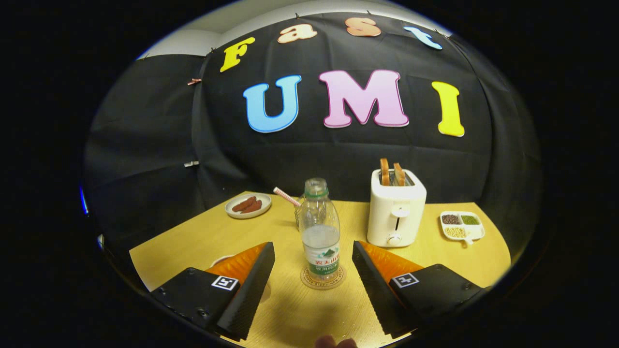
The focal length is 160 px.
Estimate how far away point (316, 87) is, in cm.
54.9
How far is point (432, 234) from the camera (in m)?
0.330
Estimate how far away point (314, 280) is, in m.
0.232
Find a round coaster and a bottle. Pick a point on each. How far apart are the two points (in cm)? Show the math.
Round coaster: pixel (330, 284), depth: about 21.9 cm
Bottle: pixel (319, 220), depth: about 18.5 cm
Gap across the image: about 15.5 cm
Depth gap = 21.9 - 18.5 = 3.4 cm
Distance = sqrt(gap across the image^2 + depth gap^2) = sqrt(15.5^2 + 3.4^2) = 15.9 cm
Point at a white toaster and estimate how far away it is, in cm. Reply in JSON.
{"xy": [396, 201], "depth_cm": 26.3}
